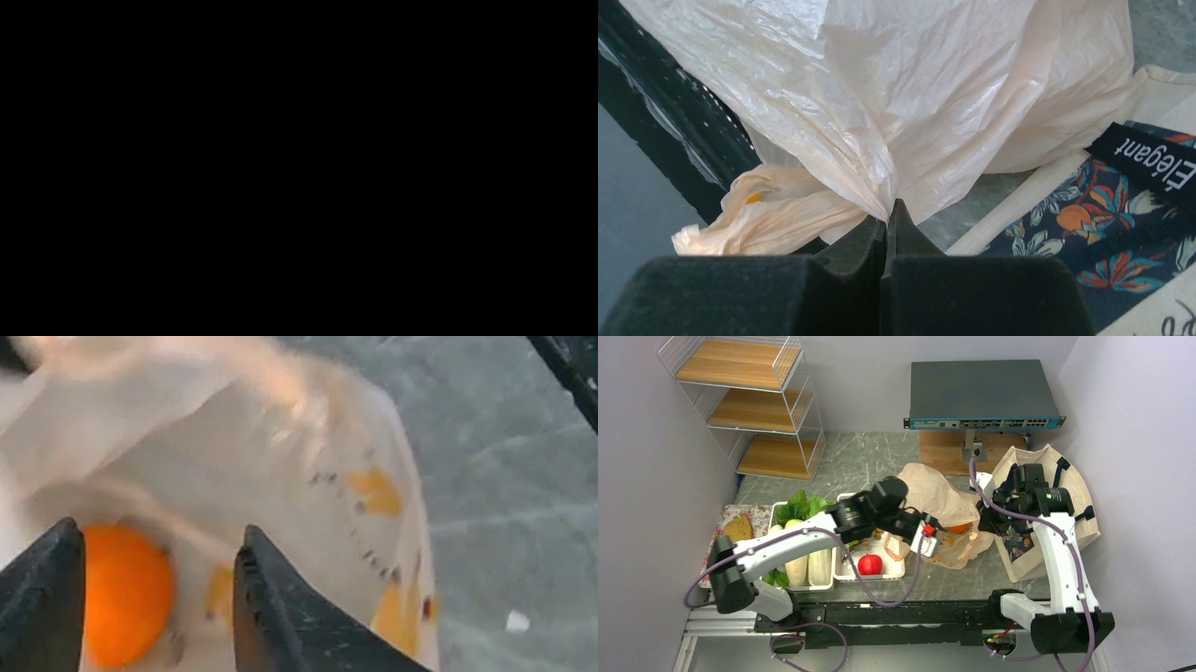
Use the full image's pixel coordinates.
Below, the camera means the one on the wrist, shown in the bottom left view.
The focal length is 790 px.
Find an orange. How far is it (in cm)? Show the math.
Position in the image: (130, 594)
Endpoints: (128, 526), (130, 663)
Apparent size = √((130 - 128)² + (663 - 526)²) = 137 px
Actual size ≈ 7.8 cm
Distance from the camera = focal length · actual size / apparent size = 790 · 7.8 / 137 = 45.0 cm
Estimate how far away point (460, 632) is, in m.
0.37
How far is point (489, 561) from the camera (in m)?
0.36
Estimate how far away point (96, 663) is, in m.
0.46
